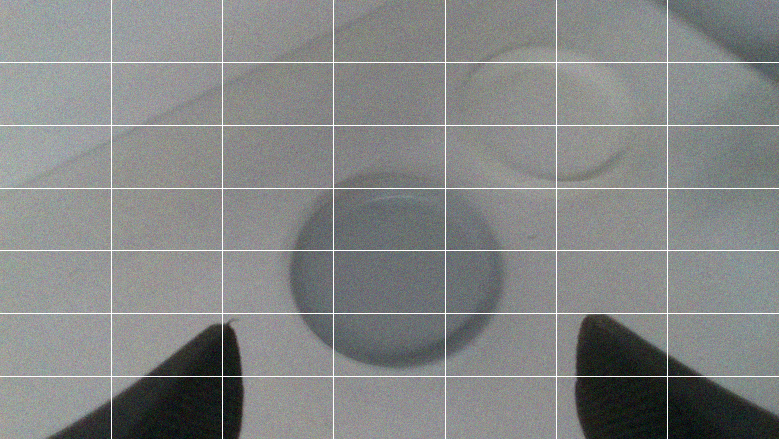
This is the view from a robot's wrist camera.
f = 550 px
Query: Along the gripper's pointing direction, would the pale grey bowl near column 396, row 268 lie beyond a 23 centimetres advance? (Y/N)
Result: Y
